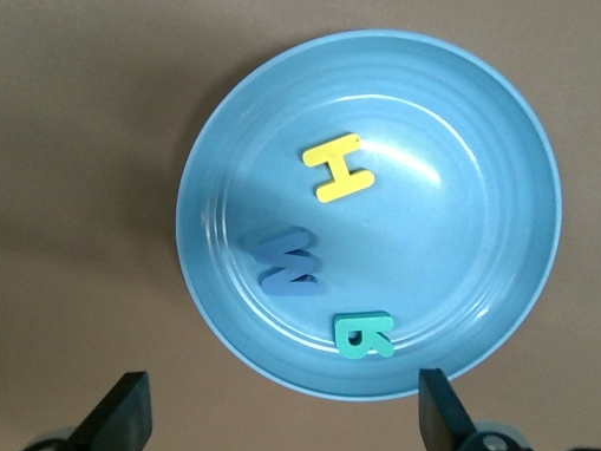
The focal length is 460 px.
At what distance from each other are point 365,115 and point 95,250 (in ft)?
0.544

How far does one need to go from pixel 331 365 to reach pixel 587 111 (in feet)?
0.657

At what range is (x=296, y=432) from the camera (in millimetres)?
294

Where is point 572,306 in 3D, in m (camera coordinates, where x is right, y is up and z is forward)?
(0.165, -0.049, 0.272)

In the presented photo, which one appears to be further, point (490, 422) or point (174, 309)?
point (490, 422)

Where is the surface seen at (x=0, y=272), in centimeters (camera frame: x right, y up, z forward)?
(-16.8, -2.6, 26.0)

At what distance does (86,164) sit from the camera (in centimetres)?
24.4

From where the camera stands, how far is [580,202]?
0.832 feet

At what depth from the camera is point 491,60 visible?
231 mm

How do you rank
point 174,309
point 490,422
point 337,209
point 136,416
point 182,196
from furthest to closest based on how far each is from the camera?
point 490,422 → point 174,309 → point 337,209 → point 182,196 → point 136,416

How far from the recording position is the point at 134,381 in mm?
142

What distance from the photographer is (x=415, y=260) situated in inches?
10.12

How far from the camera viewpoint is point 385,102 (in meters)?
0.232

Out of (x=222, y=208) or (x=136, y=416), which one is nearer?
(x=136, y=416)

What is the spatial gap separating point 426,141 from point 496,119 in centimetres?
3.6

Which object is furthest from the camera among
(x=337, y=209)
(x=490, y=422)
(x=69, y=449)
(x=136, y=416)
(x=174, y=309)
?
(x=490, y=422)

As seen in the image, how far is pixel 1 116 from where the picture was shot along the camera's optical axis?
23.6 cm

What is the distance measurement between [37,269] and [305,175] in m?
0.160

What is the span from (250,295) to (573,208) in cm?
19.0

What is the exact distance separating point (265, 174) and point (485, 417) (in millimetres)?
211

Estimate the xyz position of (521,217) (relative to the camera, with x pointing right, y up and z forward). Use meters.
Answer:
(0.120, 0.004, 0.243)

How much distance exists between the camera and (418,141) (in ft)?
0.782

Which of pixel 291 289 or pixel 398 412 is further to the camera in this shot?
pixel 398 412
